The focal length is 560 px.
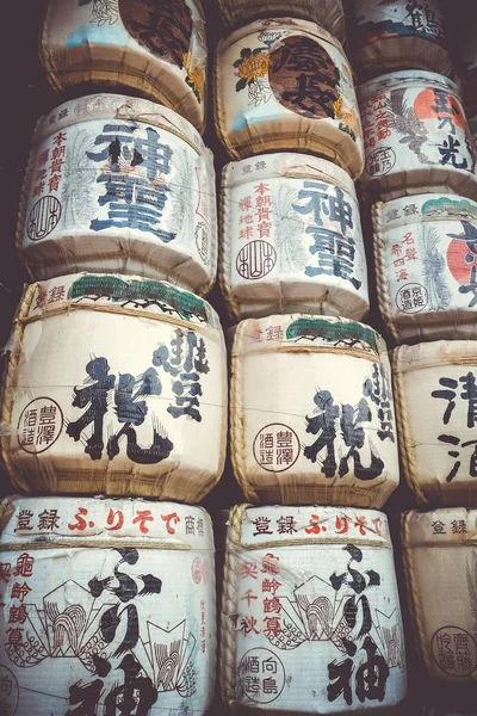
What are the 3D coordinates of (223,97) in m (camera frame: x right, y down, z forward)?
(-0.05, -0.93, 2.00)

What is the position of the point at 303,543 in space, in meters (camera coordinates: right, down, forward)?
(0.16, 0.46, 1.39)

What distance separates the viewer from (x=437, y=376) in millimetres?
1745

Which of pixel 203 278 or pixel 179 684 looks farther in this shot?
pixel 203 278

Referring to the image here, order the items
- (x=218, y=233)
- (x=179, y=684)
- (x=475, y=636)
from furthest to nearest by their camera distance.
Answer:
(x=218, y=233) > (x=475, y=636) > (x=179, y=684)

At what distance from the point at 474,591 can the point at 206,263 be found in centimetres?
117

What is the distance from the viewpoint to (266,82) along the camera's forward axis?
1921 millimetres

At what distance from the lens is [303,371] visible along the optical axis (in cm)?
155

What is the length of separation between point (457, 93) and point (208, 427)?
1.84 meters

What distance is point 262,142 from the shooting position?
75.0 inches

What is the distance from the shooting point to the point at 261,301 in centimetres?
172

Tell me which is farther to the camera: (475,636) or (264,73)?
(264,73)

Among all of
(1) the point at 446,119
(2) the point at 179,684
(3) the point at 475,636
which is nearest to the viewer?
(2) the point at 179,684

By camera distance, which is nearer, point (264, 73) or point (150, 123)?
point (150, 123)

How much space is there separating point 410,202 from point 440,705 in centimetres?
158

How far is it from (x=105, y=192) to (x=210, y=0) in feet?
4.20

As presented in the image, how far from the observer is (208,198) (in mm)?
1777

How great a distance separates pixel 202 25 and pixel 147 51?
47 centimetres

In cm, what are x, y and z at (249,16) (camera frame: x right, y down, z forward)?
(4, -131, 215)

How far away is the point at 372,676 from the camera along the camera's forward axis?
4.41ft

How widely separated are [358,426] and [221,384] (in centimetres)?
39

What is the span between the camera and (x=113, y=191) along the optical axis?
1516 millimetres

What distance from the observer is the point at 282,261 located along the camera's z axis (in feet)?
5.49
